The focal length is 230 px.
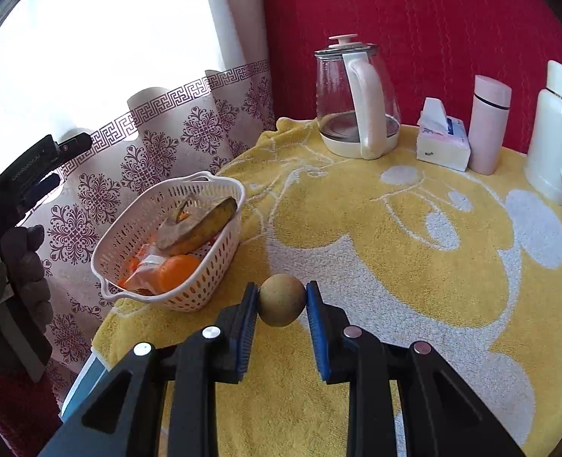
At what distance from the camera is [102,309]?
38.7 centimetres

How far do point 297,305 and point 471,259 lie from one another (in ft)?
0.670

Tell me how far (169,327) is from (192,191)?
0.167 m

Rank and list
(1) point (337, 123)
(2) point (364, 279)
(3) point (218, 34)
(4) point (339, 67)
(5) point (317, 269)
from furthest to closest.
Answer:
(3) point (218, 34) > (1) point (337, 123) > (4) point (339, 67) > (5) point (317, 269) > (2) point (364, 279)

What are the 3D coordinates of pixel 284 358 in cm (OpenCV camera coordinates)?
(0.3, 10.5, 16.6)

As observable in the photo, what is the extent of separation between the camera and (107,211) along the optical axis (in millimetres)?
447

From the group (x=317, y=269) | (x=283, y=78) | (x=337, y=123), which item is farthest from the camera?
(x=283, y=78)

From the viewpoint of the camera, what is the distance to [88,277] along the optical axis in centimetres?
35.1

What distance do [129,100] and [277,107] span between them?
2.034 ft

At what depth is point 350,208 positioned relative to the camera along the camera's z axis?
0.873ft

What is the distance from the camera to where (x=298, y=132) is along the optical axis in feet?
1.375

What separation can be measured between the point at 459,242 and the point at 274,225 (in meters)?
0.218

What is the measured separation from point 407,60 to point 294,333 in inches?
31.29

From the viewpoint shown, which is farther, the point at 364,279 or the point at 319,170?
the point at 319,170

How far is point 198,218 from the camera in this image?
18.6cm

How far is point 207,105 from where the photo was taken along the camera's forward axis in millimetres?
537

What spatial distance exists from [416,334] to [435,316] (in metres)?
0.025

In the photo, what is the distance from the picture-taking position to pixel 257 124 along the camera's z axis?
74.4cm

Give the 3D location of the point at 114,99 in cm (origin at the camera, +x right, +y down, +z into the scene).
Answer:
(-33.4, -25.7, 31.9)

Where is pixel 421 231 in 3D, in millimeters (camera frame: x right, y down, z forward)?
(155, 3, 222)

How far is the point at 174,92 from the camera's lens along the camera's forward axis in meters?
0.481

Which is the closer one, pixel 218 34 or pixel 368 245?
pixel 368 245

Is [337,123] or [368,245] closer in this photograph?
[368,245]
